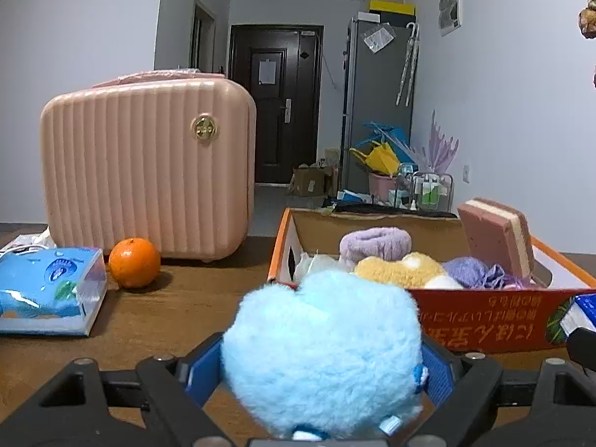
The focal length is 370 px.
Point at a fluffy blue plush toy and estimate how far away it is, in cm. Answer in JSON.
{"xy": [323, 353], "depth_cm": 10.7}
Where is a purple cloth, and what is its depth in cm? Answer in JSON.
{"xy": [481, 274], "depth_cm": 36.4}
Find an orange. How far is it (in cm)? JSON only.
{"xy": [135, 262], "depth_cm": 37.4}
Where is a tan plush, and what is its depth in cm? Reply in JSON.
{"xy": [399, 269], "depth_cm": 35.1}
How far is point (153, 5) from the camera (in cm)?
203.0
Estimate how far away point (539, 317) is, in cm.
29.5
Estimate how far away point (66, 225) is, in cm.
42.4
